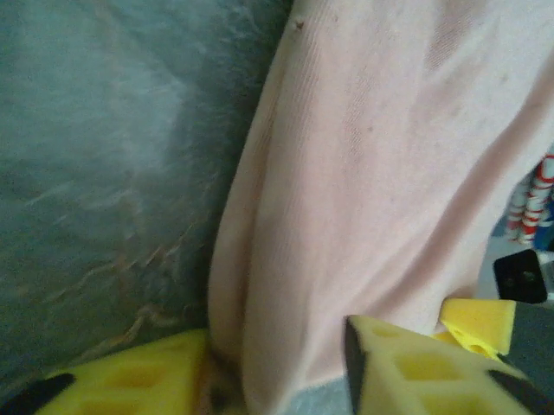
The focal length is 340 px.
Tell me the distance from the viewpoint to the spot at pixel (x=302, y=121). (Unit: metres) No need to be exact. I'd say 0.08 m.
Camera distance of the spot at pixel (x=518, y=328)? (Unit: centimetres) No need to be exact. 19 cm or so.
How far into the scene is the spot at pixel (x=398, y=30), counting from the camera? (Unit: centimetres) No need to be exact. About 9 cm from the camera.
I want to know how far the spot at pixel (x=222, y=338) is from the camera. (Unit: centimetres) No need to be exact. 9 cm from the camera.
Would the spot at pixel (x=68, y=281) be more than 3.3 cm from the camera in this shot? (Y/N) Y
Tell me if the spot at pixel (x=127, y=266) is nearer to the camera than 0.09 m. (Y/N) Y
